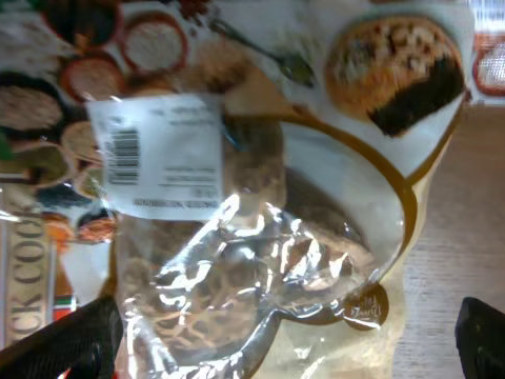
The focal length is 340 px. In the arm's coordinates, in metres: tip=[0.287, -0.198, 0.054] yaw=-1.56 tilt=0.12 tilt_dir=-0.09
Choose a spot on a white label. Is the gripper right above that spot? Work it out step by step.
White label: at (158, 133)
Spot straight below the gripper: (288, 257)
Error right in the picture: about -0.044 m
Error up in the picture: about 0.045 m
Picture right, in the arm's axes = (cos(yaw), sin(yaw)) = (cos(-1.56), sin(-1.56)) = (0.011, -1.000)
Picture up, in the arm's axes = (-sin(yaw), cos(yaw)) = (1.000, 0.011)
Move = error right * picture right + error up * picture up = -0.044 * (0.011, -1.000) + 0.045 * (1.000, 0.011) = (0.045, 0.044) m
Target = tip + move = (0.287, -0.198) + (0.045, 0.044) = (0.332, -0.154) m
Length of the move = sqrt(0.045^2 + 0.044^2) = 0.063 m
Lined up (within 0.02 m)? 0.063 >= 0.02, so no
